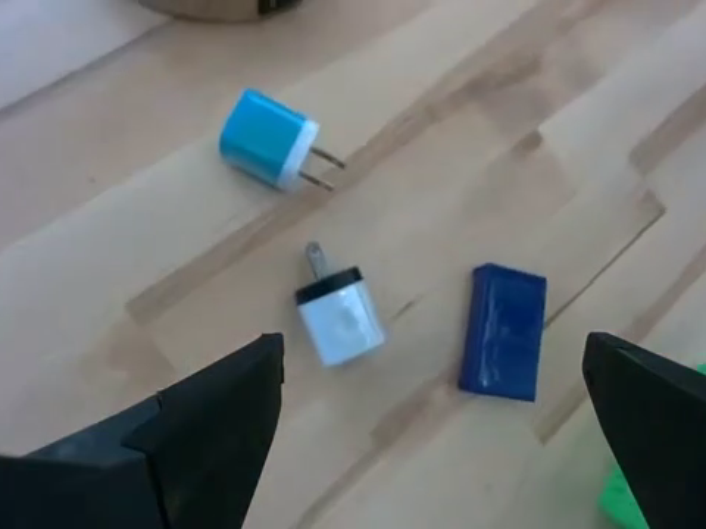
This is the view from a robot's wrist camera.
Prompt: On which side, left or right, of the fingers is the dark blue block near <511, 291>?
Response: right

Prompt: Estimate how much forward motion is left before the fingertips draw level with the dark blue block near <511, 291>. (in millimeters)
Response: roughly 116 millimeters

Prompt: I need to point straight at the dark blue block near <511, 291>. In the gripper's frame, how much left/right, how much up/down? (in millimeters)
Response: right: 45 millimeters, then down: 33 millimeters

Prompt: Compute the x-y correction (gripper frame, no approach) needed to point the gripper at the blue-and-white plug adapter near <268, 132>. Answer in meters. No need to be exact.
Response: left: 0.06 meters, then up: 0.04 meters

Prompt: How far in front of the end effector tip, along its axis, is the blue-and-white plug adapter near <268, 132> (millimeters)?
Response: roughly 105 millimeters

